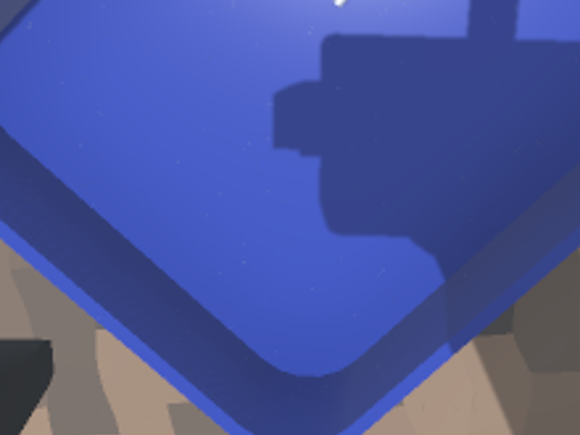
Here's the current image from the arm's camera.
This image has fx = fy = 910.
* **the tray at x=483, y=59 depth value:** 0.302m
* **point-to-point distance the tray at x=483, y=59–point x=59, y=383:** 0.204m
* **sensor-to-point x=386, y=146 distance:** 0.318m
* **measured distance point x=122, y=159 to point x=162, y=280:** 0.046m
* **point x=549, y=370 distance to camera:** 0.345m
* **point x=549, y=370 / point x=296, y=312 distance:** 0.099m
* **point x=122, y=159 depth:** 0.333m
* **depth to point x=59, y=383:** 0.373m
